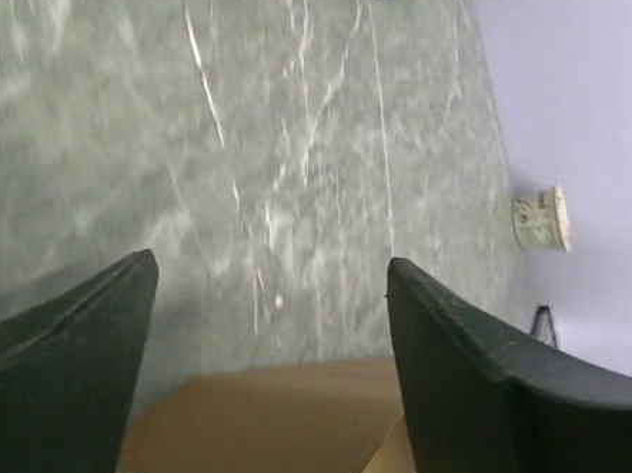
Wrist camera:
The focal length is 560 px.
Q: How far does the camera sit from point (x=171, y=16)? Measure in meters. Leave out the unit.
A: 0.223
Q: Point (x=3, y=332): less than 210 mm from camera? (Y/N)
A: Y
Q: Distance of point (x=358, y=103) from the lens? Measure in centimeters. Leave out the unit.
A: 37.1
